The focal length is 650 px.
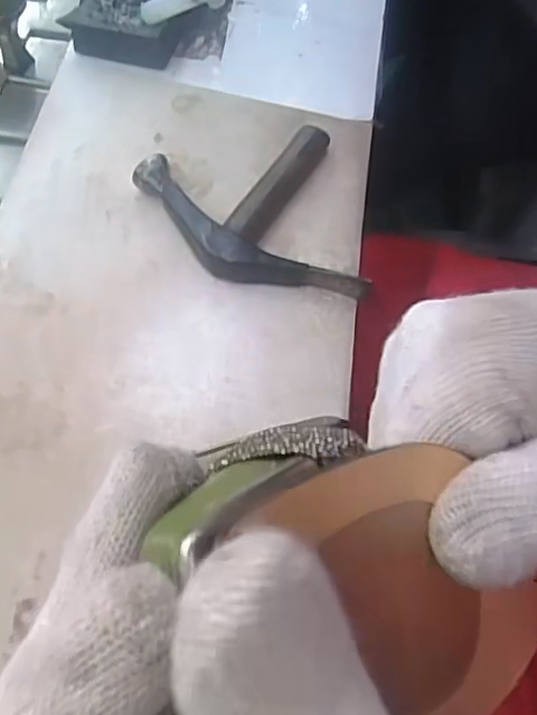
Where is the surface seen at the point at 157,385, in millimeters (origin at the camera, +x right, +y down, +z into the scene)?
(-68, 16, 395)

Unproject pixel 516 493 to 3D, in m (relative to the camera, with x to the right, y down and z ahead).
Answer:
(0.061, 0.033, 0.176)

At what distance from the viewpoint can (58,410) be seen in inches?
15.10

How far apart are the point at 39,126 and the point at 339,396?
0.289 metres

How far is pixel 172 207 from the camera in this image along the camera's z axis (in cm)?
41.9

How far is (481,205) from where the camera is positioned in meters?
1.113

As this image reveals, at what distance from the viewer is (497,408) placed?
7.21 inches

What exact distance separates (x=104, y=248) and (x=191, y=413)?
0.419 feet

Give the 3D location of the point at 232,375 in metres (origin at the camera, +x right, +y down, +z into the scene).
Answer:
(-0.023, 0.010, 0.401)

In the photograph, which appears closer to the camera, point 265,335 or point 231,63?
point 265,335

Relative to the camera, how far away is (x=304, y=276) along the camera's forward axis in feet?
1.352

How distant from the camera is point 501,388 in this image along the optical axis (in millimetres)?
184

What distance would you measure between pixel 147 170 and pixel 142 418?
0.163 m

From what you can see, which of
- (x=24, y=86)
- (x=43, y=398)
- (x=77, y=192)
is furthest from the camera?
(x=24, y=86)

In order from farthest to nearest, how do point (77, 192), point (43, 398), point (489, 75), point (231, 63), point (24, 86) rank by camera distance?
point (489, 75), point (24, 86), point (231, 63), point (77, 192), point (43, 398)

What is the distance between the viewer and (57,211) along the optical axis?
0.428m

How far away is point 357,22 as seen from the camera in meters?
0.508

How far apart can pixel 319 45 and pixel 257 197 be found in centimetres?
17.0

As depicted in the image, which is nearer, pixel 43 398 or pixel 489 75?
pixel 43 398

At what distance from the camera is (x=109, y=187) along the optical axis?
438 mm

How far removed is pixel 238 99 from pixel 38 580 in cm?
34.8

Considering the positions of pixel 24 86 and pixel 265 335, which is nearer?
pixel 265 335

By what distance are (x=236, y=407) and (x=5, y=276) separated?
17.4cm
